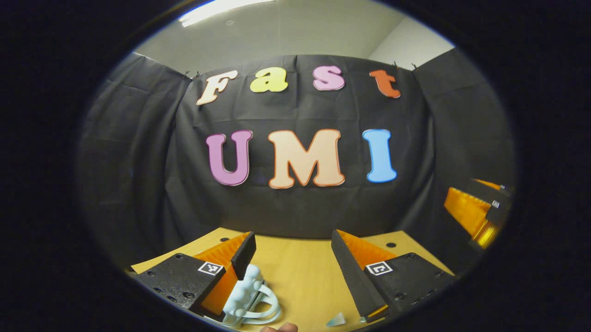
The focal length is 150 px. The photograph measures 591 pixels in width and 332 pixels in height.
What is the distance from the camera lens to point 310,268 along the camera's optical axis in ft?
1.39

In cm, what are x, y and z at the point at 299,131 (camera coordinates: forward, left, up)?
(64.3, -2.2, 19.1)

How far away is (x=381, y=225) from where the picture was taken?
603 mm

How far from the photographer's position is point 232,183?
68.0 cm

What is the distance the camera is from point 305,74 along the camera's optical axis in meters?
0.66

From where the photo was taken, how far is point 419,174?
21.60 inches

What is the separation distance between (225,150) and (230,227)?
1.579 feet

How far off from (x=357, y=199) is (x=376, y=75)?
83.9 centimetres

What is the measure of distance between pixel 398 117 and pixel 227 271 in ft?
2.94

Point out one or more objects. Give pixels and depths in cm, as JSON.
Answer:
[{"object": "wooden table", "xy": [295, 276], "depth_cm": 37.6}]

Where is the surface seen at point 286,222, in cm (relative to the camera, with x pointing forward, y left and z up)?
(66.0, 3.8, -28.9)

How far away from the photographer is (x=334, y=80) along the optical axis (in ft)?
2.14

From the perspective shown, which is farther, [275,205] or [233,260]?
[275,205]

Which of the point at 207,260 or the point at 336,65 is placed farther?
the point at 336,65

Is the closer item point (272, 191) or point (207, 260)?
point (207, 260)

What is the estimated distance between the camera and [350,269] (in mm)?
73

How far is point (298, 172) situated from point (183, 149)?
0.76 meters

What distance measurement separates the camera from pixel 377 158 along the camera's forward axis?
0.60 meters
